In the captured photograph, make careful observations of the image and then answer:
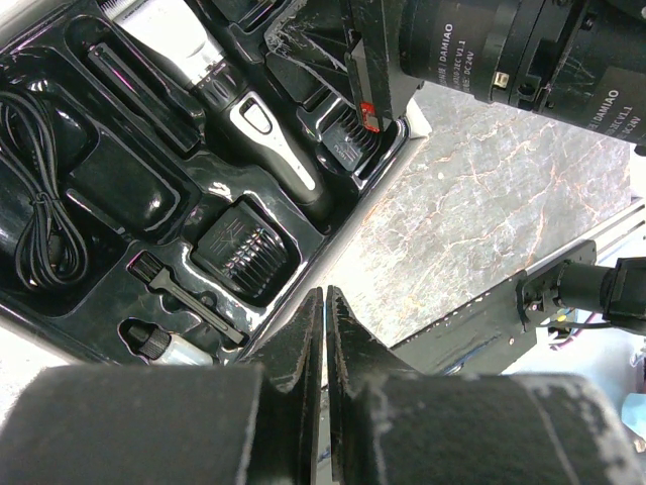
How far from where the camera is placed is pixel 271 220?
255 millimetres

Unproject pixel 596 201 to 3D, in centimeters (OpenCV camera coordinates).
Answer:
(41.5, -6.6, 60.7)

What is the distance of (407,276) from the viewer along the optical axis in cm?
39.7

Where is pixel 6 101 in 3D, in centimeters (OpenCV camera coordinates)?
(-15.6, -6.9, 18.9)

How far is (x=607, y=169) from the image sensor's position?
0.614 m

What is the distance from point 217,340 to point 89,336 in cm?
6.9

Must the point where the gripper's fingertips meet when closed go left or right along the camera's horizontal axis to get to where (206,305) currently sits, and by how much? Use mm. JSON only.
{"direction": "left", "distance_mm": 71}

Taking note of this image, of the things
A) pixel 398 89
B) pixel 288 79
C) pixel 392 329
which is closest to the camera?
pixel 398 89

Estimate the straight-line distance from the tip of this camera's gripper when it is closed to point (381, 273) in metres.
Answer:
0.234

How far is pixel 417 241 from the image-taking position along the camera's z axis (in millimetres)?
400

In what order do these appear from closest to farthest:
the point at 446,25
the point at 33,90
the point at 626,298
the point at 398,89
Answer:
the point at 446,25
the point at 398,89
the point at 33,90
the point at 626,298

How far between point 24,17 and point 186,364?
0.189m

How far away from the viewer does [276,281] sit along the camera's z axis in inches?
10.43

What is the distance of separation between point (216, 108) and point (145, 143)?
45mm

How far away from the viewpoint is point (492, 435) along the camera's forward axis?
3.1cm

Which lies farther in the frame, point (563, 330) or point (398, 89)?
point (563, 330)

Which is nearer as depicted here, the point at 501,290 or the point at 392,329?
the point at 392,329

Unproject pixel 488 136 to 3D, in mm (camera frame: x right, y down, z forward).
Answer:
(180, -122, 445)

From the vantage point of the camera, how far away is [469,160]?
43.1 cm

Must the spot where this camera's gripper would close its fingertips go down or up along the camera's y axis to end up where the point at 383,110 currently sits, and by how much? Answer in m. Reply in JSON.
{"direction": "up", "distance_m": 0.079}

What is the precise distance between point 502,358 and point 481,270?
0.128m

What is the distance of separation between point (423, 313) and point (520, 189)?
21.1cm

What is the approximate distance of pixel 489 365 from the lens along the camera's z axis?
0.487 metres

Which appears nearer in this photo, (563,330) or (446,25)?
(446,25)

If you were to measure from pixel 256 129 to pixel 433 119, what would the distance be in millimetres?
220

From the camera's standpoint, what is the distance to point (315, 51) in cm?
21.1

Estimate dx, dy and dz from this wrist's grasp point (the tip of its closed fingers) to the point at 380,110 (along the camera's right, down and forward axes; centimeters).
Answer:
(2.5, -8.0, 3.1)
